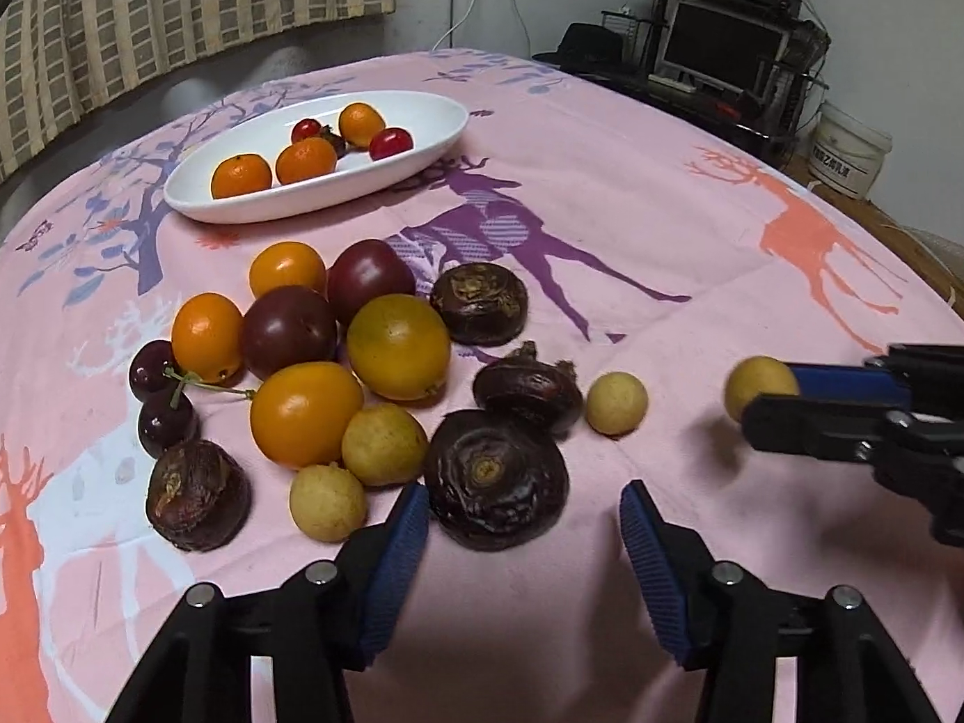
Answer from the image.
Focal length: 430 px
What depth would a depth sensor at the camera report for the white plate in mm? Leave out the unit. Answer: 321
Does the dark wrinkled fruit near [495, 478] fit in 80 millimeters of space side to side? Answer: Yes.
How wide does the small yellow fruit near [619, 395] measure in mm? Leave out the unit. Answer: 23
Compute the depth of the dark brown fruit near [479, 301] in camera coordinates. Use mm. Leave out the unit. Answer: 170
Who's closer to the camera, the small yellow fruit near [619, 395] or the dark wrinkled fruit near [495, 478]? Answer: dark wrinkled fruit
